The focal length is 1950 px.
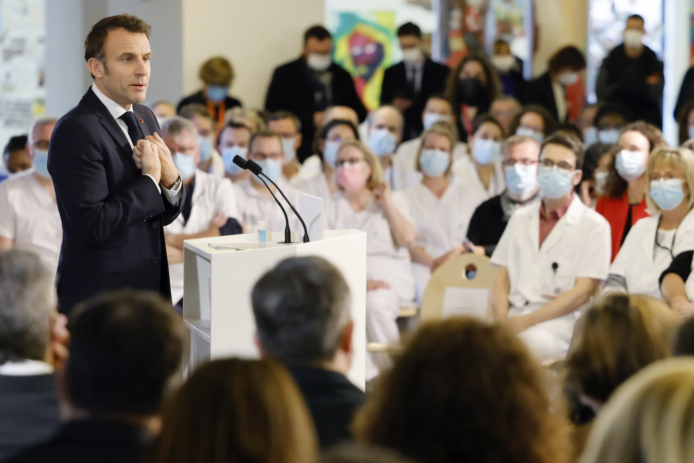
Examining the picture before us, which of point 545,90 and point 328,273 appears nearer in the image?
point 328,273

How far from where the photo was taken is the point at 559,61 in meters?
18.0

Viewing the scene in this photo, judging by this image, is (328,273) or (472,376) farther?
(328,273)

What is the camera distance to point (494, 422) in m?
3.02

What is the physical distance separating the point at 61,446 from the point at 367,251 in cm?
876

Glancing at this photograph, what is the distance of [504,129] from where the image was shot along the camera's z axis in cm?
1471

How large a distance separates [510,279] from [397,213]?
1809mm

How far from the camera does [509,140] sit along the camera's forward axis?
11278mm

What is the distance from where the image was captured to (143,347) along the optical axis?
10.5 feet

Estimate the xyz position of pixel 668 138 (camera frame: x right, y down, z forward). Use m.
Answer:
(3.58, -1.04, 21.74)

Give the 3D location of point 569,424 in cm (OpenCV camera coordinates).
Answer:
(53, 46, 462)

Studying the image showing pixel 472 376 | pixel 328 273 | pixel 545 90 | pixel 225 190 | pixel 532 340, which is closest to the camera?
pixel 472 376

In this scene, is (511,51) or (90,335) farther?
(511,51)

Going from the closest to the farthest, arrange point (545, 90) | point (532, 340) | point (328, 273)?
point (328, 273) < point (532, 340) < point (545, 90)

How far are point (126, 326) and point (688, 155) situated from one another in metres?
6.56

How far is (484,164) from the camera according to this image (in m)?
13.5

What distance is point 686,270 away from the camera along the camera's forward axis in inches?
363

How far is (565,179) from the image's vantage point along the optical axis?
9.91 metres

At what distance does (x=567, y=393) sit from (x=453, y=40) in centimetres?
1640

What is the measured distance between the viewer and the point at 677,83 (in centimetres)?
2166

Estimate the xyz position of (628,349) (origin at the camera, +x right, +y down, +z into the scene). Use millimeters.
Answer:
(620, 258, 4296)

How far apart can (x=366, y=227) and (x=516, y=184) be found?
983 mm

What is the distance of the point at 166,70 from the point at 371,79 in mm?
4763
